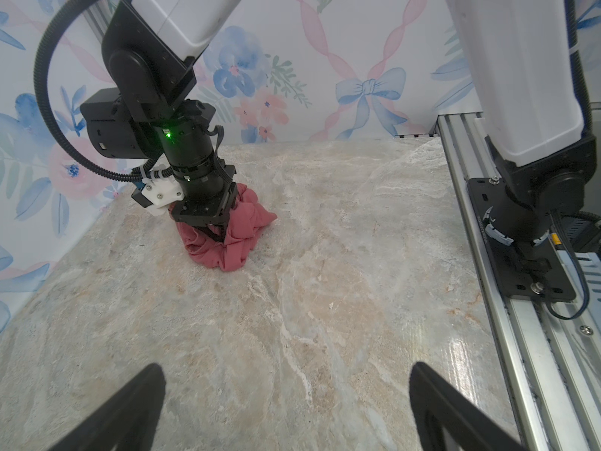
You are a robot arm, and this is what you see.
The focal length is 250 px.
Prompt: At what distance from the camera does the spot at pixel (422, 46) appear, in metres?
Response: 0.489

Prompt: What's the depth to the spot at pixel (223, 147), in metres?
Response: 0.637

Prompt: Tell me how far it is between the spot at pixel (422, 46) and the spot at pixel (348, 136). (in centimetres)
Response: 21.7

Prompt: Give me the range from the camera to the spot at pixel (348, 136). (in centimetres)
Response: 64.7

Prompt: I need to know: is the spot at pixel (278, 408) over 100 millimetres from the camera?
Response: Yes

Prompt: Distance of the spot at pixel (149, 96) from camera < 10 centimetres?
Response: No

